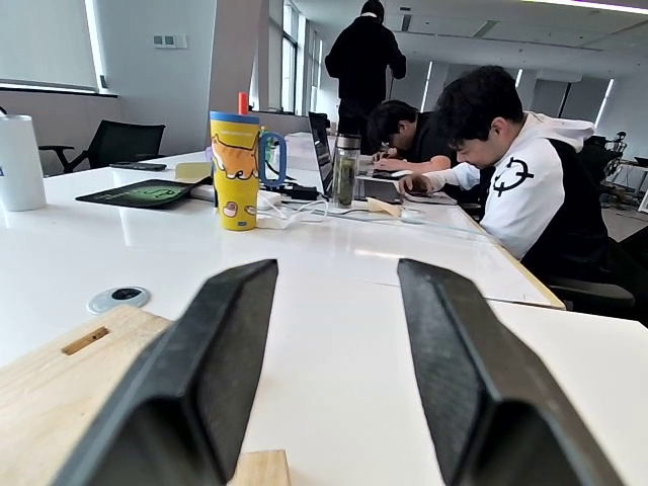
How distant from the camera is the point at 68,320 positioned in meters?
0.309

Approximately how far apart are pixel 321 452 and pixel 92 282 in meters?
0.344

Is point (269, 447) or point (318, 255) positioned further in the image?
point (318, 255)

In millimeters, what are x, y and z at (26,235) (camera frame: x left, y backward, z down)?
(477, -482, -34)

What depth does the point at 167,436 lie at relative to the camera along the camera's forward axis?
53 millimetres

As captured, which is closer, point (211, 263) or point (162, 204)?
point (211, 263)

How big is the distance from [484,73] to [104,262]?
915 mm

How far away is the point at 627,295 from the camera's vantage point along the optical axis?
730 mm

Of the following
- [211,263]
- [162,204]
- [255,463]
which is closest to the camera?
[255,463]

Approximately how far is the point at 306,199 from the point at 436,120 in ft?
1.385

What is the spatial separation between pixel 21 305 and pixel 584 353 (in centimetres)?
60.4

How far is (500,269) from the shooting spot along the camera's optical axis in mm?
535

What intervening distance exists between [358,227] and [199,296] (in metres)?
0.631

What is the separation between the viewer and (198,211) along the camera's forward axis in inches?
26.86

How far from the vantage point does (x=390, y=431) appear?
229 mm

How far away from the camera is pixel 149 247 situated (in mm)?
487

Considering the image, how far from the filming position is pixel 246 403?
74mm

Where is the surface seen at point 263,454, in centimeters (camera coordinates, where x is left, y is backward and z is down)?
(4.0, -18.5, 11.8)

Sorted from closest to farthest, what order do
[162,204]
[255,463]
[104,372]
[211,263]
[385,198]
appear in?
[255,463] → [104,372] → [211,263] → [162,204] → [385,198]

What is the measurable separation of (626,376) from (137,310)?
1.602ft

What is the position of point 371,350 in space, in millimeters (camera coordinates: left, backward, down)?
(-41, -309, 94)

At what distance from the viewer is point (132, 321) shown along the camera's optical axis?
0.278m

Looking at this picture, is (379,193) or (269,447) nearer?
(269,447)
